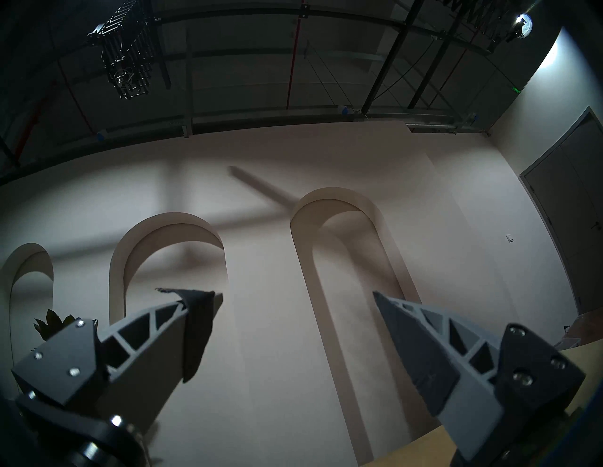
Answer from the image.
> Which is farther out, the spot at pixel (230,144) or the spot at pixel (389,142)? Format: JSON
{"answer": "spot at pixel (389,142)"}
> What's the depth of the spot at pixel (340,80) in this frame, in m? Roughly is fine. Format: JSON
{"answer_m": 3.9}
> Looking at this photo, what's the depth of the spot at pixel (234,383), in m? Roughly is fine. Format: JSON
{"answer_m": 1.4}
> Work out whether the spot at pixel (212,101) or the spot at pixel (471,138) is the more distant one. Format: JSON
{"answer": "spot at pixel (212,101)"}
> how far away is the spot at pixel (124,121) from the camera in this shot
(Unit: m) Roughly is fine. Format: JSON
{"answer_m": 3.2}
